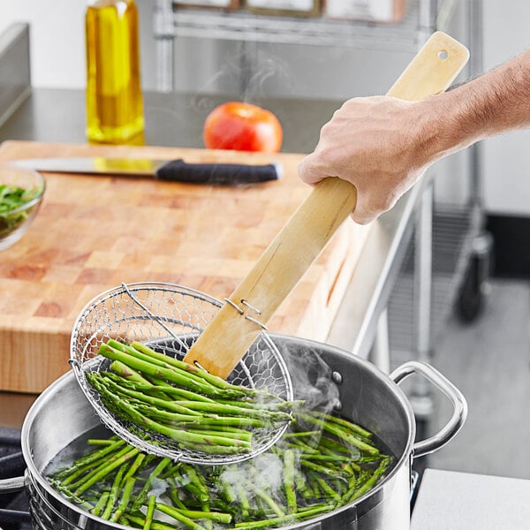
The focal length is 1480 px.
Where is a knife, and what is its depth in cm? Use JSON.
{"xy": [159, 170], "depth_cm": 170.1}
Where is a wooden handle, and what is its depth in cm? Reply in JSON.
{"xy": [311, 228], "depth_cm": 115.0}
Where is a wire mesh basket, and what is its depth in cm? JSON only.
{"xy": [170, 337], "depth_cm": 119.4}
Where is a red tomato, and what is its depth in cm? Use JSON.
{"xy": [242, 128], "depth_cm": 181.5}
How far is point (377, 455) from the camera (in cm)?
113.5
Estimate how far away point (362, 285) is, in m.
1.518
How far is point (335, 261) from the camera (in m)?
1.489
